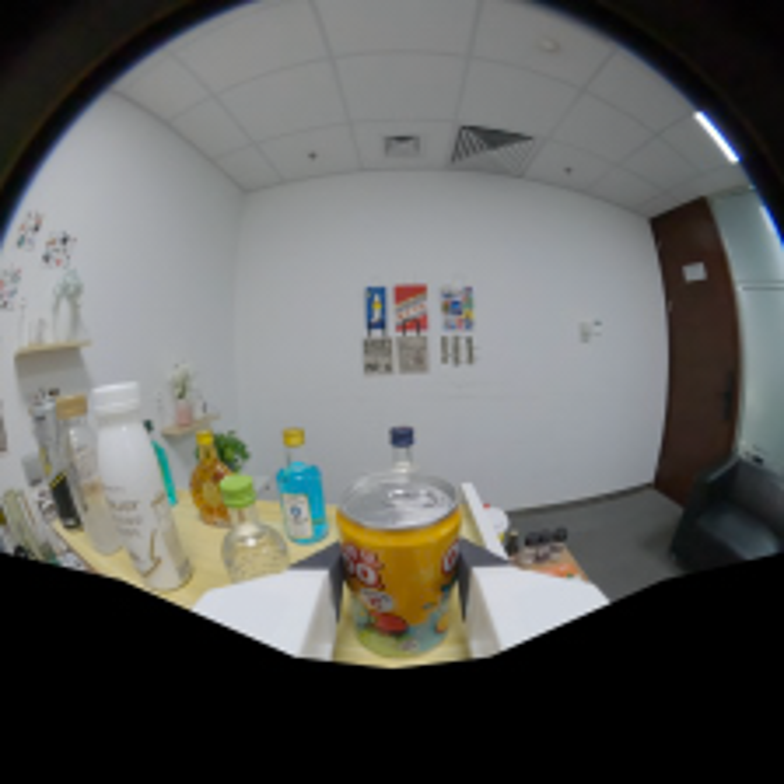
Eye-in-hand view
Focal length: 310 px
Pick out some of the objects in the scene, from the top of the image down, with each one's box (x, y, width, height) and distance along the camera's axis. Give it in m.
- blue liquid bottle: [276, 427, 53, 119]; 0.223 m
- clear glass bottle: [388, 427, 28, 45]; 0.225 m
- amber liquid bottle: [189, 430, 42, 98]; 0.238 m
- green potted plant: [214, 430, 38, 42]; 1.328 m
- clear glass bottle: [220, 476, 70, 108]; 0.126 m
- clear glass bottle: [550, 528, 17, 32]; 0.566 m
- clear glass bottle: [518, 532, 21, 35]; 0.571 m

